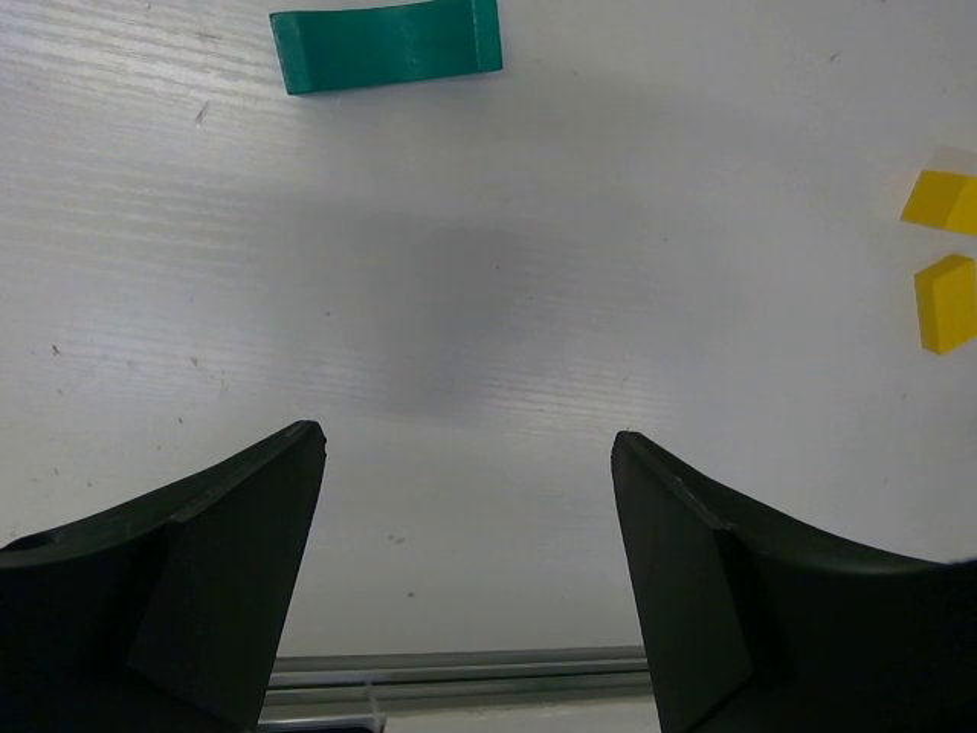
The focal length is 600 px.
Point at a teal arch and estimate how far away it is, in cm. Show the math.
Location: (385, 46)
Edge pixels: (279, 54), (499, 37)
Span in the image = √((499 − 279)² + (54 − 37)²) = 221 px
Real span ≈ 7.5 cm
Depth = focal length × real span / span in the image = 600 × 7.5 / 221 = 20.4 cm
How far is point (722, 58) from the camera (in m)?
0.250
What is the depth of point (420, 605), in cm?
33.4
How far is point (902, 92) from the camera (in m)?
0.274
